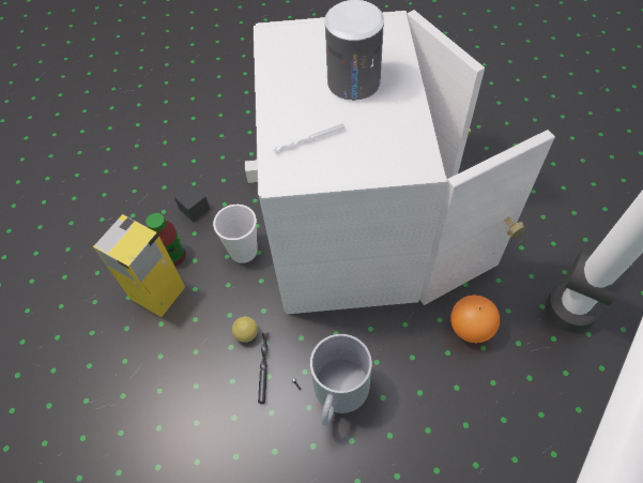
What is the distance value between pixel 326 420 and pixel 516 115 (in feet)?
2.519

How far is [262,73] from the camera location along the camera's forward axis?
33.13 inches

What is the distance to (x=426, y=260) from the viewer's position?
35.22 inches

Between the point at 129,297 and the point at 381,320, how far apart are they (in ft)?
1.450

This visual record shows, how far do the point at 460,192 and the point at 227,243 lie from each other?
0.431 metres

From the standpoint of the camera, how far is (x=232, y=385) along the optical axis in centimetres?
95.3

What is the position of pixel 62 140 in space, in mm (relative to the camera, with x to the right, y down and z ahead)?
(-551, -213, 1248)

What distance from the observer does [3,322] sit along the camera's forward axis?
1029mm

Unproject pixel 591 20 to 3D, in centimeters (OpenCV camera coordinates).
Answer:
(63.4, -51.9, 138.3)

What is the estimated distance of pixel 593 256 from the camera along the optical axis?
0.838 m

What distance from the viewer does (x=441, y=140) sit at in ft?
3.281

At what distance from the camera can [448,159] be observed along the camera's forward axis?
1.009 m

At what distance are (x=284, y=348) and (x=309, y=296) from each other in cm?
10.2

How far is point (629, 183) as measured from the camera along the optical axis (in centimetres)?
113.3

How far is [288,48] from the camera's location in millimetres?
867

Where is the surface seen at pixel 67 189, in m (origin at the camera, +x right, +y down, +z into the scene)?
(-0.510, -0.105, 1.180)

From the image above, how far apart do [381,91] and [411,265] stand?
26.5 cm
